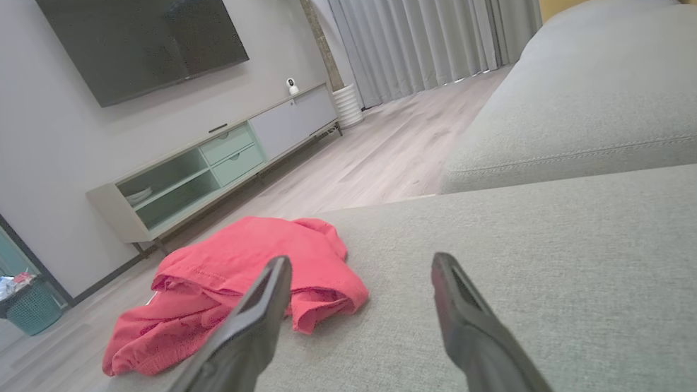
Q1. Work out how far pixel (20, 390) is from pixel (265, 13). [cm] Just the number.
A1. 313.5

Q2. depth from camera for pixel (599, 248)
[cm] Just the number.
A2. 23.2

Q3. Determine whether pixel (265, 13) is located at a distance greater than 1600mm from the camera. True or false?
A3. True.

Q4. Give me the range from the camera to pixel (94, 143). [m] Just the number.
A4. 2.117

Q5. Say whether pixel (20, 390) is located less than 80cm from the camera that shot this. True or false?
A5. False.

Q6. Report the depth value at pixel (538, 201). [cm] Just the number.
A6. 33.3

